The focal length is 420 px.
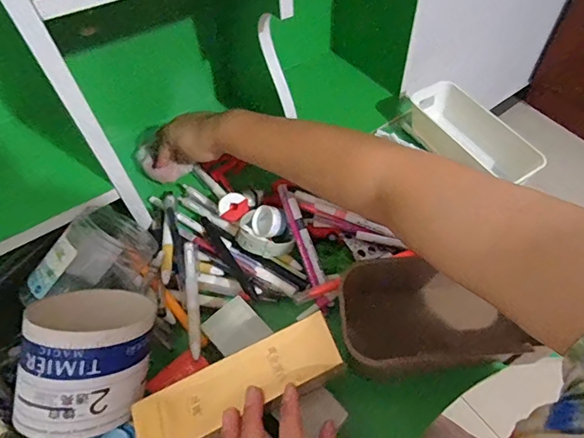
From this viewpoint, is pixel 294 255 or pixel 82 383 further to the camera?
pixel 294 255

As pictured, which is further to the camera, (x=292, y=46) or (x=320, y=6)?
(x=292, y=46)

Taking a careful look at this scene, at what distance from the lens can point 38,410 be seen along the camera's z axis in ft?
1.22

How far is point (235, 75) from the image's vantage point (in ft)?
2.23

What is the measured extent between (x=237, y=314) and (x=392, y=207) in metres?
0.20

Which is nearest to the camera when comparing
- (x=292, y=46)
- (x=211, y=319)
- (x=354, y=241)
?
(x=211, y=319)

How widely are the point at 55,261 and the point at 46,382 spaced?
12.3 cm

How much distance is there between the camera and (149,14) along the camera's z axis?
0.56 m

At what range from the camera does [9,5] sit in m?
0.32

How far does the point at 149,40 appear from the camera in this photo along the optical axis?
589 millimetres

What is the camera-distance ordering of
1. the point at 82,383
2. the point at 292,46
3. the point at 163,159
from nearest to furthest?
the point at 82,383, the point at 163,159, the point at 292,46

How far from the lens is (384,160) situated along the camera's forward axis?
1.148ft

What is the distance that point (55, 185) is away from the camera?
2.031 ft

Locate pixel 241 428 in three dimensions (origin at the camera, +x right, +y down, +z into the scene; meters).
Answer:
(-0.037, 0.165, 0.364)

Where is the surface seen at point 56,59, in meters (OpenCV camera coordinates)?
(-0.183, -0.128, 0.358)

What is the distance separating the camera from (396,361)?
39.7 centimetres

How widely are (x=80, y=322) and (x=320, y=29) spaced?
1.929 ft

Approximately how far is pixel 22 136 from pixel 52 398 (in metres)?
0.34

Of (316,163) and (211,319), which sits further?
(211,319)

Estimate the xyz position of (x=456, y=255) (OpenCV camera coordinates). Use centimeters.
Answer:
(12.9, 2.9, 31.8)

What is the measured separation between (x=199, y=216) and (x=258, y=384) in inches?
9.94

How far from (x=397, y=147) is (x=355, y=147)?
38mm

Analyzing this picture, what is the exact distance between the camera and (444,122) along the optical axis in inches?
25.49
